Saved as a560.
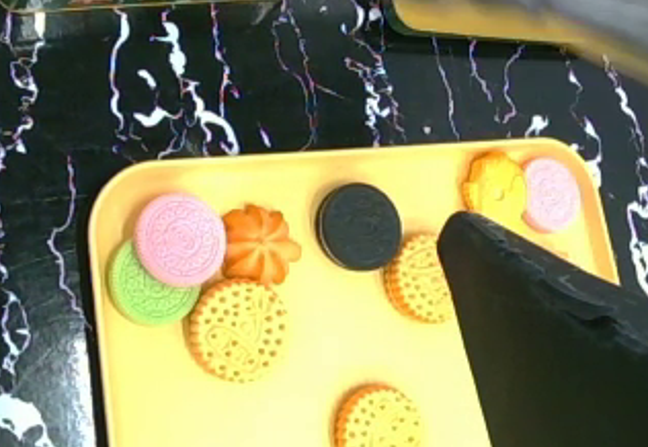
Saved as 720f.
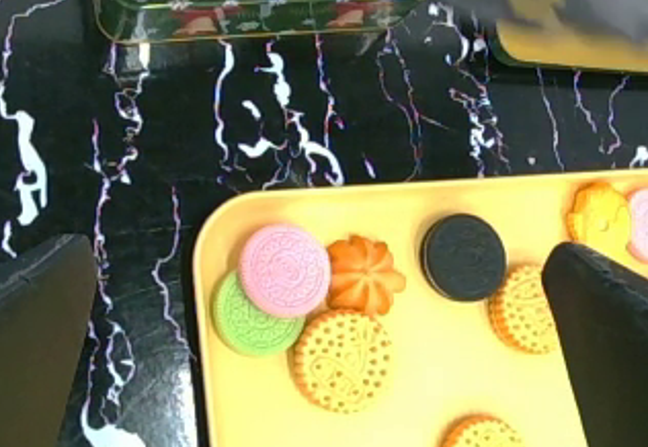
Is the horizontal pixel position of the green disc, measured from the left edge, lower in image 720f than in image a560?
No.
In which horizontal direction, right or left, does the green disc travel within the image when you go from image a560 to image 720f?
Right.
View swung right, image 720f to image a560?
Yes.
